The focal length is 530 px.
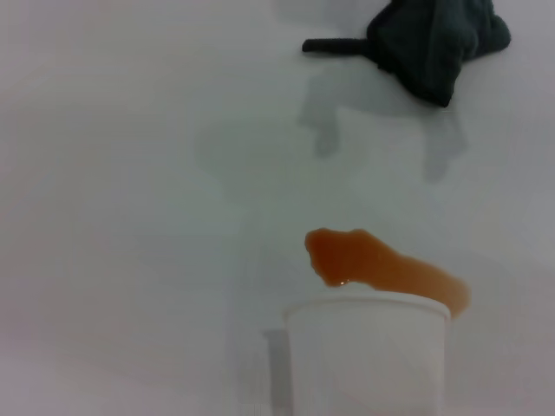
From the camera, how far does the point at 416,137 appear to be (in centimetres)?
33.7

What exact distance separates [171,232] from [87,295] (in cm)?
5.7

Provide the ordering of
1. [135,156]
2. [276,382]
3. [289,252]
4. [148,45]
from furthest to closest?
[148,45], [135,156], [289,252], [276,382]

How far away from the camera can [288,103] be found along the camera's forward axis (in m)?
0.359

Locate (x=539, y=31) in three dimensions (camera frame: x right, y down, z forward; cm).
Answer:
(19.3, -12.9, 38.4)

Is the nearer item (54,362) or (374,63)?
(54,362)

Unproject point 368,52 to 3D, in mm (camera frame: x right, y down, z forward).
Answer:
(68, -112, 377)

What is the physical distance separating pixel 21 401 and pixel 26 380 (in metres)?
0.011

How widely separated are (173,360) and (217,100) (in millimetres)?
180

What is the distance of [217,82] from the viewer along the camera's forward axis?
37.2cm

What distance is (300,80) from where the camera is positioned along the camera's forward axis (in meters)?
0.370

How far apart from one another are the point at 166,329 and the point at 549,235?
215 mm

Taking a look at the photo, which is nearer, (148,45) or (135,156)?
(135,156)

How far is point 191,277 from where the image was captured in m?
0.292

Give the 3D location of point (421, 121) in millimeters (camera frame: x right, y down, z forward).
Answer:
(97, -58, 344)

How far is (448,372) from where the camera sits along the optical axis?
25.9 centimetres

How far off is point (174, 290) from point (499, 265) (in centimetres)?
17.6

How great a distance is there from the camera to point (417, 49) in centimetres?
35.4

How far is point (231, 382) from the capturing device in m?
0.261

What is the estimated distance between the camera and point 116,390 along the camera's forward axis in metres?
0.261

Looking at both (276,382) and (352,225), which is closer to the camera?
(276,382)

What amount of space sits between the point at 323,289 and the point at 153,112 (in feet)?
0.562

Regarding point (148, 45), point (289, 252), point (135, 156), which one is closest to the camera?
point (289, 252)
